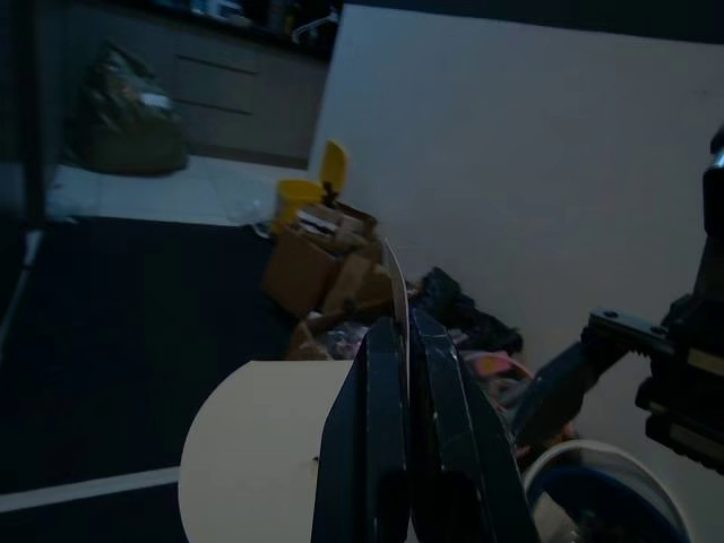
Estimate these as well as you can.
Am I right that the surface at (694, 328) is closer to the camera than the surface at (636, 494), or not? yes
Am I right that the surface at (343, 291) is closer to the camera than the surface at (622, 347), or not? no
Am I right that the surface at (565, 399) is closer to the camera than the surface at (321, 230), or not? yes
How far is the surface at (321, 230) to the surface at (343, 291)? Best guess: 20.0 cm.
What's the camera depth reading for the surface at (10, 307)? Roughly 109.0 cm from the viewpoint.
